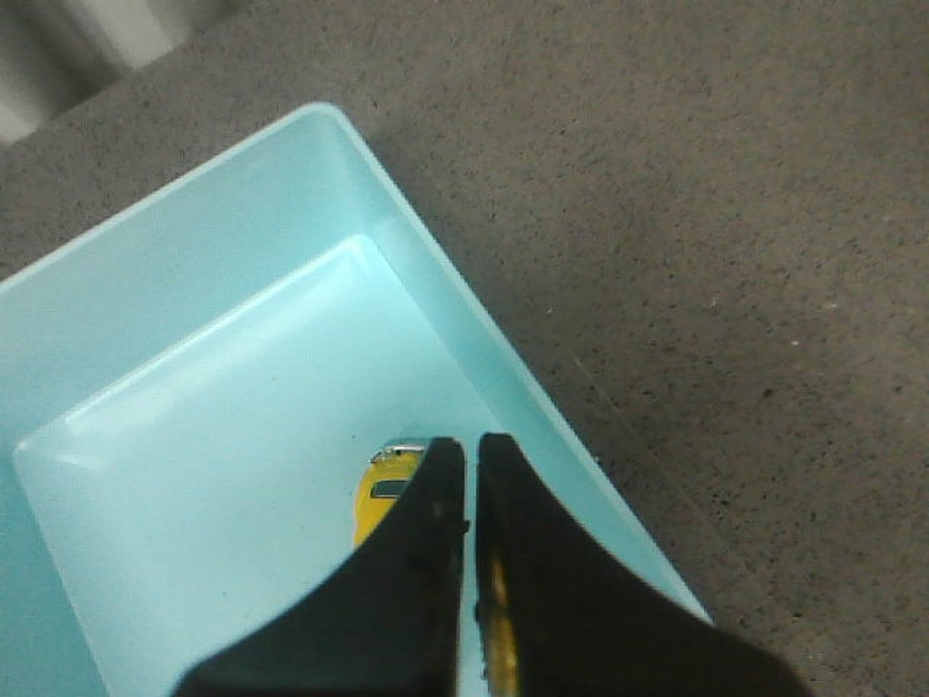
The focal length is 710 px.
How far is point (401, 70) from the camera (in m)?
0.45
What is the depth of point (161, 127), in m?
0.44
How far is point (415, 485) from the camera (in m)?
0.09
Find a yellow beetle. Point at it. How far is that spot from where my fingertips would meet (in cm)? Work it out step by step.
Where the fingertips would meet: at (463, 523), depth ≈ 11.6 cm
Yellow beetle: at (395, 463), depth ≈ 33.3 cm
Ahead = object depth - fingertip depth = 33.3 - 11.6 = 21.7 cm
Right of the fingertips ≈ -3.2 cm
Down from the fingertips ≈ 3.4 cm
Distance = √(ahead² + right² + down²) = √(21.7² + (-3.2)² + 3.4²) = 22.2 cm
